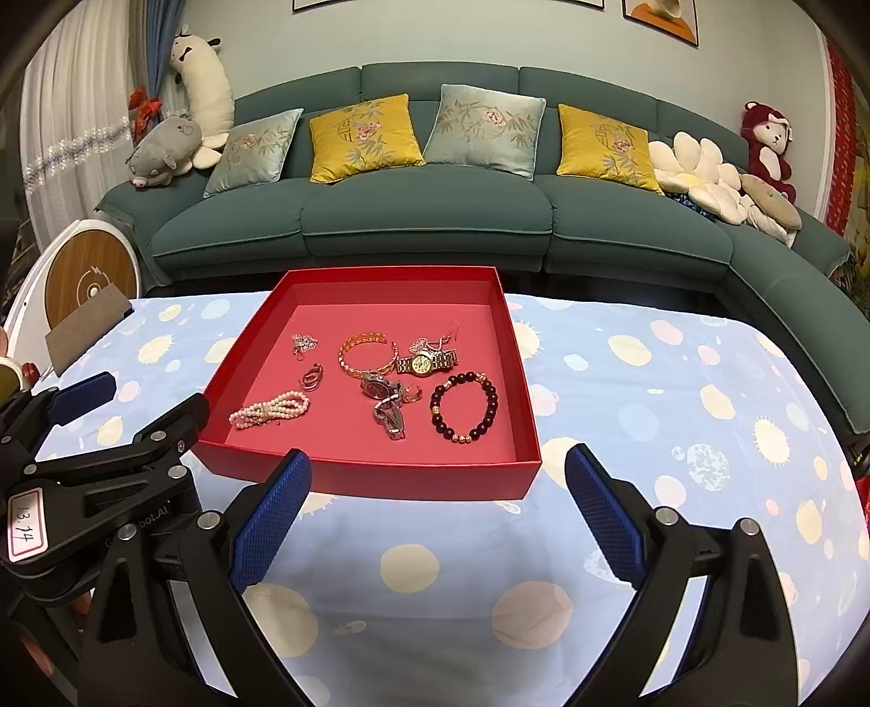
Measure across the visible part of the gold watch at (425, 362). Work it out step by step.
True size ≈ 5.4 cm
Edge pixels: (398, 372), (455, 352)
Apparent size = √((455 − 398)² + (372 − 352)²) = 60 px
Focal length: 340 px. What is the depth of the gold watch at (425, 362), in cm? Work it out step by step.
Distance = focal length × true size / apparent size = 340 × 5.4 / 60 = 30.6 cm
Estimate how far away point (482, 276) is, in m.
0.357
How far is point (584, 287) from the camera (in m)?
1.076
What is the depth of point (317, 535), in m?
0.183
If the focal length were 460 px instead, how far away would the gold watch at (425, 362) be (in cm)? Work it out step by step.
Distance = focal length × true size / apparent size = 460 × 5.4 / 60 = 41.4 cm
